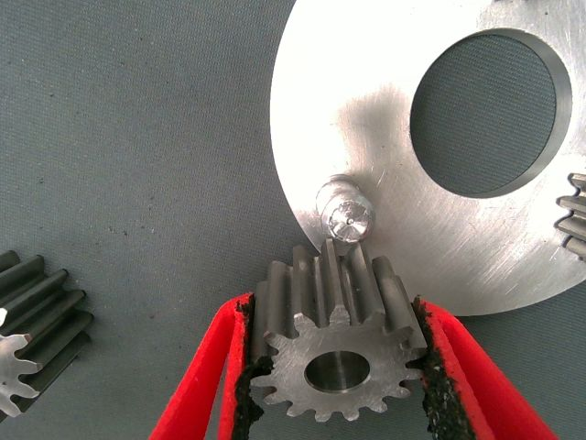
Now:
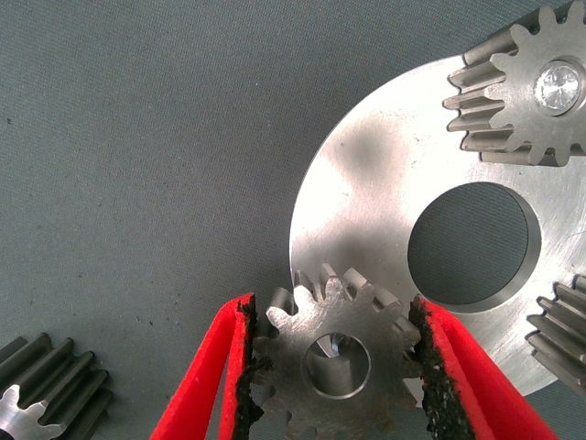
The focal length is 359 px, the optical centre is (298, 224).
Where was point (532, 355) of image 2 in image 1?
[563, 245]
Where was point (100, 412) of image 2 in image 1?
[77, 334]
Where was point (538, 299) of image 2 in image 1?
[570, 176]
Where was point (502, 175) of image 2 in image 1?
[523, 17]
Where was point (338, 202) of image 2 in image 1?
[323, 66]
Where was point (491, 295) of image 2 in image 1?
[512, 180]
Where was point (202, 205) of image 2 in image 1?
[168, 87]
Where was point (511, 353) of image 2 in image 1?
[538, 244]
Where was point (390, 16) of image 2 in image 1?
out of view
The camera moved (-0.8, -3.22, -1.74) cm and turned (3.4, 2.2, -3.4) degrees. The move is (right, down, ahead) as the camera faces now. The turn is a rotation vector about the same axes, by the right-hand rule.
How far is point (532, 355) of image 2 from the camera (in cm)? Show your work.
In image 1: (563, 245)
Lens distortion: small
With the camera's turn undone = (563, 245) rotated by (-3.4, -2.2, 3.4) degrees = (542, 281)
Shift in y = 281 - 355 = -74 px
Pixels from centre = 281 - 224 = 57 px
Depth = (focal length * move down - pixels from centre * move ahead) / shift = (359 * (-3.22) - 57 * (-1.74)) / (-74) = (-1155.98 - (-99.18)) / (-74) = -1056.8 / (-74) = 14.3 cm
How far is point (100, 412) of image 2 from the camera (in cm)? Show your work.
In image 1: (77, 334)
Lens distortion: small
With the camera's turn undone = (77, 334) rotated by (-3.4, -2.2, 3.4) degrees = (46, 346)
Shift in y = 346 - 412 = -66 px
Pixels from centre = 346 - 224 = 122 px
Depth = (focal length * move down - pixels from centre * move ahead) / shift = (359 * (-3.22) - 122 * (-1.74)) / (-66) = (-1155.98 - (-212.28)) / (-66) = -943.7 / (-66) = 14.3 cm
